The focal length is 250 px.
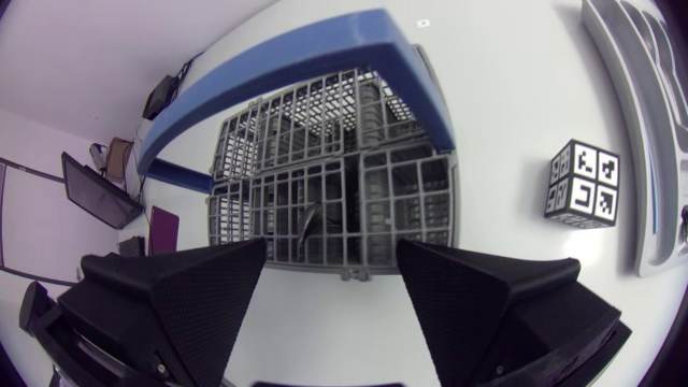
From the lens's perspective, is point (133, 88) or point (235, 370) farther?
point (133, 88)

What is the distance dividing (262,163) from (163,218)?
0.557 m

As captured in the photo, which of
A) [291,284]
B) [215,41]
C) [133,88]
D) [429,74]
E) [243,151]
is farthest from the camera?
[133,88]

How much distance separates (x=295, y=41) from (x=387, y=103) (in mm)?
101

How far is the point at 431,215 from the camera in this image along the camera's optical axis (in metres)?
0.124

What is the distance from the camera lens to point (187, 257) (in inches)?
2.33

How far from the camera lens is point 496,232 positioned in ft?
0.637

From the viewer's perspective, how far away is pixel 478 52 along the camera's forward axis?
231 millimetres

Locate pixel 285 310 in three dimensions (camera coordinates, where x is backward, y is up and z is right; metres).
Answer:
(-0.296, -0.176, -0.066)

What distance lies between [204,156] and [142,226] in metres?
0.503

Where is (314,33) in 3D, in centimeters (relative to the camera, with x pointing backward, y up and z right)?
(-6.2, 4.3, -0.6)

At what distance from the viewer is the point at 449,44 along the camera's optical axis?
253 mm

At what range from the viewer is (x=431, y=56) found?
0.263 metres

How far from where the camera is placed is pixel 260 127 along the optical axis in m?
0.215

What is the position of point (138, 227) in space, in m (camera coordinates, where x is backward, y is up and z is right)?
(-0.708, -0.178, -0.756)

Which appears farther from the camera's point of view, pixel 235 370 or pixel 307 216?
pixel 235 370

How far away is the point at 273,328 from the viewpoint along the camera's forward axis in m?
0.300

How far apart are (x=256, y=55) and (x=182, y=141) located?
2.124ft

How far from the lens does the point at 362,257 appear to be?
0.450ft

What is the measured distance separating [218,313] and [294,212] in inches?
4.35

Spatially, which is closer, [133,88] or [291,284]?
[291,284]

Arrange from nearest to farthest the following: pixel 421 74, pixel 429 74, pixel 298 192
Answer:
pixel 421 74 < pixel 429 74 < pixel 298 192
